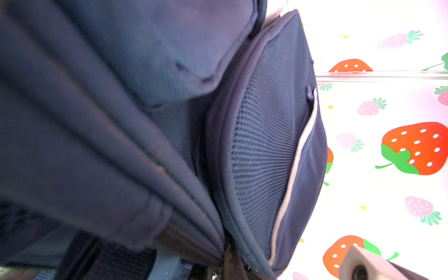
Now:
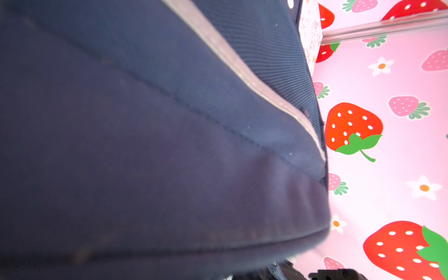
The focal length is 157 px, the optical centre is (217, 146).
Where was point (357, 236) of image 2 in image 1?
[318, 250]
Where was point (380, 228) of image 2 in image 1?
[335, 242]
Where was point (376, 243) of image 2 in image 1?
[332, 256]
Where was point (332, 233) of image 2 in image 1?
[298, 249]
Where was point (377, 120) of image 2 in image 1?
[329, 150]
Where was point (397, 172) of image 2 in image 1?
[345, 194]
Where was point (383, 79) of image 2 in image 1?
[332, 117]
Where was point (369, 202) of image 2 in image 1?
[326, 220]
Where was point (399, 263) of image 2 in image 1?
hidden
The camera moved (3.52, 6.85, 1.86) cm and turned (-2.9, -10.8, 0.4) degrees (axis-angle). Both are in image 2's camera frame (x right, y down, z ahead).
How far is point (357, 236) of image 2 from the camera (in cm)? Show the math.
Same point in image 1: (318, 250)
Lens distortion: small, but non-square pixels can throw off triangulation
Depth by eye ≈ 54.6 cm
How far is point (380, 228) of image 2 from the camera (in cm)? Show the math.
Same point in image 1: (335, 242)
Lens distortion: small, but non-square pixels can throw off triangulation
Depth by eye ≈ 51.4 cm
